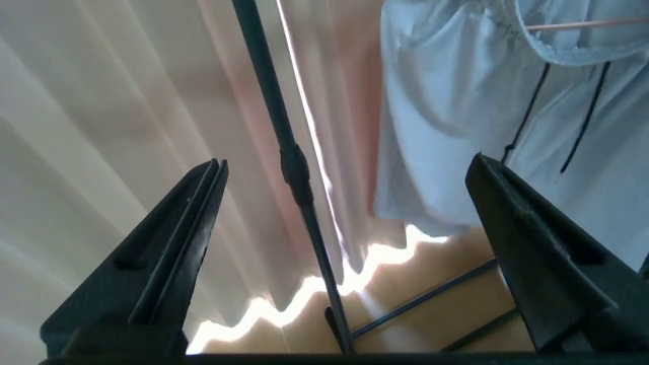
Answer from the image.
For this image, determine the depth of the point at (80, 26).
0.465 meters
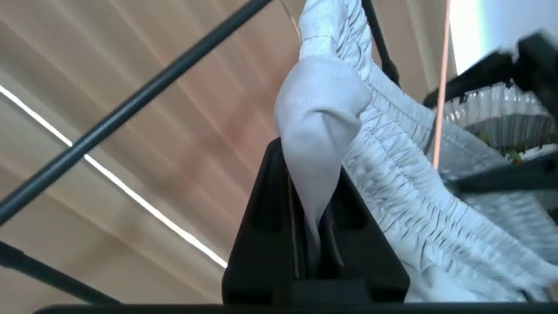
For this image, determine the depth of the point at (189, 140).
0.721 meters
